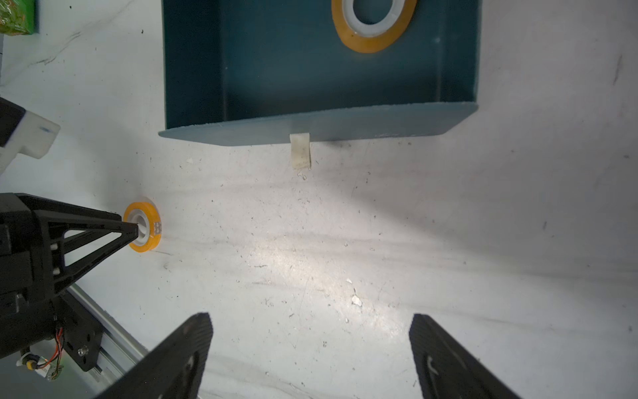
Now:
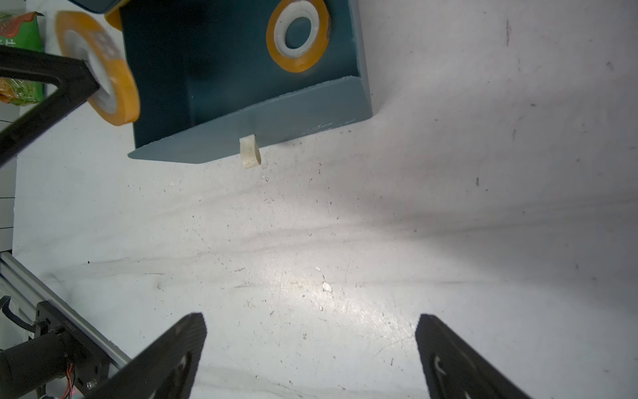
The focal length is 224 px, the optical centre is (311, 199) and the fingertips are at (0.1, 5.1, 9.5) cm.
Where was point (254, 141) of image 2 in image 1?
[309, 140]
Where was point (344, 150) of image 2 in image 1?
[400, 163]
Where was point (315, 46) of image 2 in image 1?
[391, 31]
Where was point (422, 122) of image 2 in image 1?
[496, 151]
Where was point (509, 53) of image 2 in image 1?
[613, 94]
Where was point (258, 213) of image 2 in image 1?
[289, 211]
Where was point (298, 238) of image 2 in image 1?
[332, 246]
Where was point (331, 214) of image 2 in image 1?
[373, 229]
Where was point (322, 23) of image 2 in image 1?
[407, 7]
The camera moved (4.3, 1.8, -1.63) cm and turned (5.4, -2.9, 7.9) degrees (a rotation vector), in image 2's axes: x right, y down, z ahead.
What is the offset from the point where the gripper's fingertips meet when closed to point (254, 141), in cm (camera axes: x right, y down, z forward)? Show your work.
In image 1: (309, 140)
Lens distortion: small
With the camera's turn undone = (309, 140) rotated by (-5.4, 2.9, -7.9) degrees = (314, 162)
Disparity in x = 314 - 254 = 60 px
Pixels from centre = 314 - 311 = 3 px
Depth = (focal length * move right - pixels from centre * move ahead) / disparity = (224 * 4.3 - 3 * (-1.63)) / 60 = (963.2 - (-4.89)) / 60 = 968.09 / 60 = 16.1 cm
Right of the camera: about -4.1 cm
Down from the camera: about -3.9 cm
Offset = (right, down, depth) - fingertips = (-4.1, -3.9, 16.1) - (0.1, 5.1, 9.5) = (-4.2, -9.0, 6.6) cm
Between the fingers? no
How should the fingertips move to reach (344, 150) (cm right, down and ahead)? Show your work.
In image 1: (400, 163)
Lens distortion: small
With the camera's turn undone = (400, 163) rotated by (-5.4, 2.9, -7.9) degrees = (408, 171)
Disparity in x = 408 - 344 = 64 px
Pixels from centre = 408 - 311 = 97 px
Depth = (focal length * move right - pixels from centre * move ahead) / disparity = (224 * 4.3 - 97 * (-1.63)) / 64 = (963.2 - (-158.11)) / 64 = 1121.31 / 64 = 17.5 cm
Right of the camera: about 2.5 cm
Down from the camera: about -3.6 cm
Offset = (right, down, depth) - fingertips = (2.5, -3.6, 17.5) - (0.1, 5.1, 9.5) = (2.4, -8.7, 8.0) cm
Between the fingers? no
